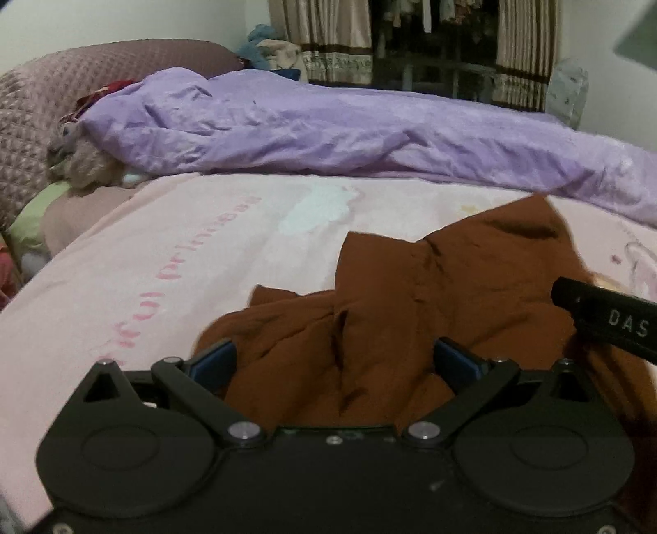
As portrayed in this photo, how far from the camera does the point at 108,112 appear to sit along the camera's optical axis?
21.30 inches

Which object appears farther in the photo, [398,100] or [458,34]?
[458,34]

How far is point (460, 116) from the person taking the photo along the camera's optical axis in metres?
0.65

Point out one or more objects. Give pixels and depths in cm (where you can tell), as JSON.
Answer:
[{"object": "pink printed bed sheet", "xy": [172, 255], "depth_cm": 32.5}, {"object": "mauve quilted headboard", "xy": [61, 102]}, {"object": "rumpled purple quilt", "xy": [328, 131], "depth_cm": 54.7}, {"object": "brown garment", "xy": [431, 296]}]

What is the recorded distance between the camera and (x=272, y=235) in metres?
0.36

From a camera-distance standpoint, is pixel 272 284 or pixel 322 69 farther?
pixel 322 69

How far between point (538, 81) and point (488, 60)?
93.0cm

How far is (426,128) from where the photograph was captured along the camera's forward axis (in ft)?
1.77

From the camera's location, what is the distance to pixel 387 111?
684 mm

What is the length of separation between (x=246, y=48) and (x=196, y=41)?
27.22 inches

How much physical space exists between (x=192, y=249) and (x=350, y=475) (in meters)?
0.34

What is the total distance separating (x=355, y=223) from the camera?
37.6cm

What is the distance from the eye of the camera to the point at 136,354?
209mm

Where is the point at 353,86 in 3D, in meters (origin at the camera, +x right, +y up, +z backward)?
(0.137, 1.382, -2.076)

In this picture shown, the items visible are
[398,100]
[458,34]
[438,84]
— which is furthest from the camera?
[438,84]

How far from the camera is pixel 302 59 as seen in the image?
6.483 ft

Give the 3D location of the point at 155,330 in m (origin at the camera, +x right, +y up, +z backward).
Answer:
(-0.157, -0.055, -0.233)

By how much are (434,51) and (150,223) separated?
11.020ft
